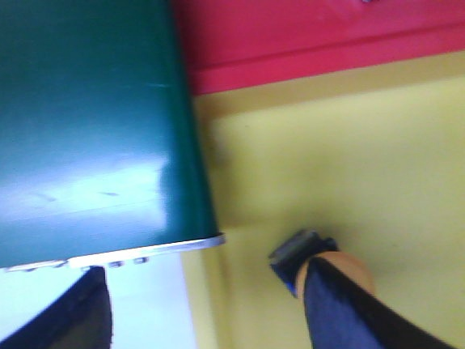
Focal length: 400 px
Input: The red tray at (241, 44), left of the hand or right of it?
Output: right
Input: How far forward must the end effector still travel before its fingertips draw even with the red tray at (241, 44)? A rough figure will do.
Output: 0.18 m
